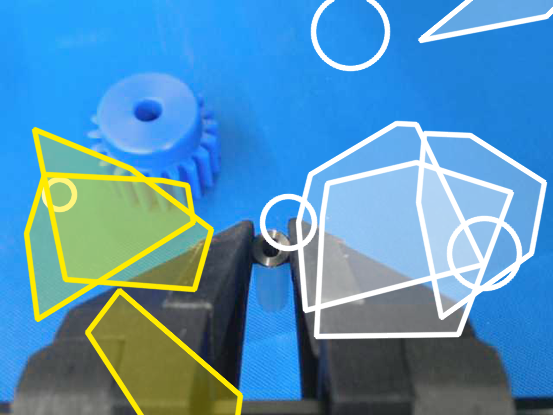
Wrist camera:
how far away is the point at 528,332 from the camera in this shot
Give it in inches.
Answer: I'd estimate 10.0 in.
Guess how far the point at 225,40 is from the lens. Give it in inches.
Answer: Its depth is about 13.0 in.
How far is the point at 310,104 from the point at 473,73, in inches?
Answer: Around 3.9 in.
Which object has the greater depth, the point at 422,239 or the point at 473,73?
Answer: The point at 473,73, it's more distant.
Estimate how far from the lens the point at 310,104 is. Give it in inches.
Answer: 12.4 in or so.
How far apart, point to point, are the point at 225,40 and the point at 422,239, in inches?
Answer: They're about 6.4 in apart.
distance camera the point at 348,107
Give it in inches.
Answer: 12.3 in from the camera.
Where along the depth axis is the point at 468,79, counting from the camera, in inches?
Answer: Roughly 12.9 in from the viewpoint.
